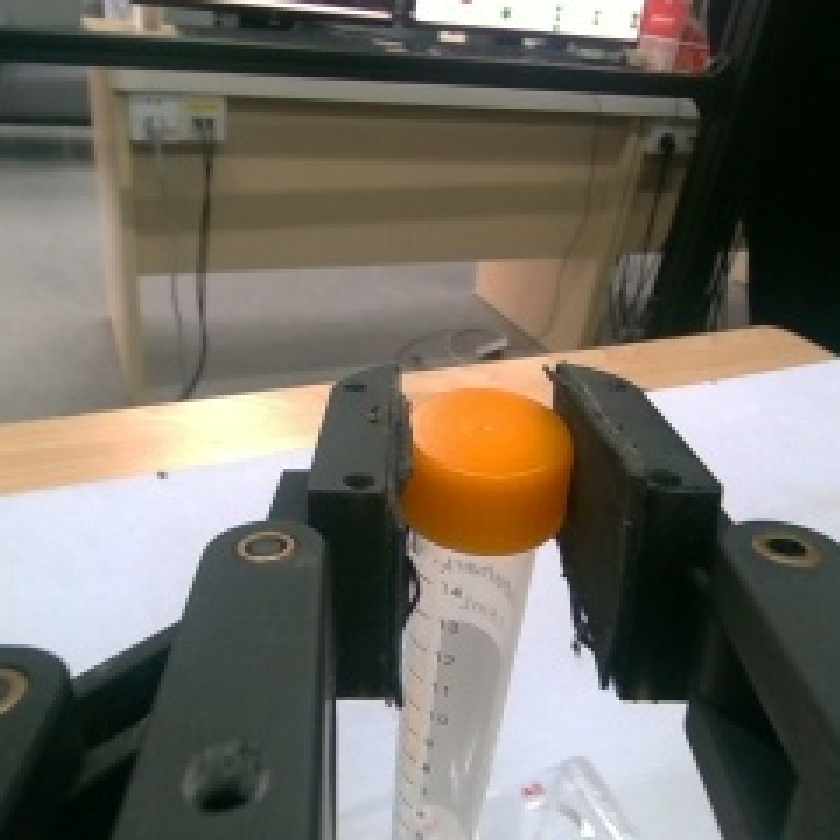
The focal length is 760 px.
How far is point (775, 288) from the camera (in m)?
1.484
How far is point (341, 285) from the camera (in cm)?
246.0
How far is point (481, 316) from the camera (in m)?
2.359
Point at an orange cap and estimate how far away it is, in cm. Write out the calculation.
Pixel: (495, 446)
Opposite edges: (415, 463), (568, 483)
Span in the image = √((568 − 415)² + (483 − 463)²) = 154 px
Physical span ≈ 1.9 cm
Depth = focal length × physical span / span in the image = 760 × 1.9 / 154 = 9.4 cm
